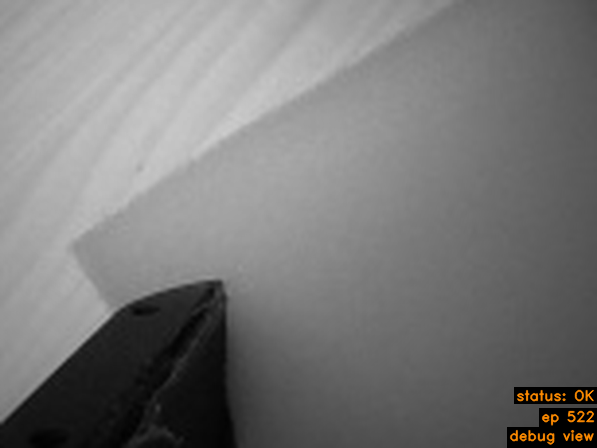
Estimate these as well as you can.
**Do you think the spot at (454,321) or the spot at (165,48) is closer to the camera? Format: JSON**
{"result": "spot at (454,321)"}

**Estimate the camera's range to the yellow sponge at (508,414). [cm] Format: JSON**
{"result_cm": 8.8}

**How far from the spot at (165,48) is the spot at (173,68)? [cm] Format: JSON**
{"result_cm": 0.8}

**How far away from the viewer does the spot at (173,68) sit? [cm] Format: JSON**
{"result_cm": 27.0}

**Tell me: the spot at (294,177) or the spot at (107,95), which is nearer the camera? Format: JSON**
{"result": "spot at (294,177)"}

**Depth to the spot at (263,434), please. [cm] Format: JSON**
{"result_cm": 9.5}

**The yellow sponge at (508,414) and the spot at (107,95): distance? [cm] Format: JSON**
{"result_cm": 20.8}

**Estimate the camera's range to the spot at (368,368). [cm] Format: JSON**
{"result_cm": 9.3}

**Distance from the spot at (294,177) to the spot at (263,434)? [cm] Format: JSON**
{"result_cm": 3.0}

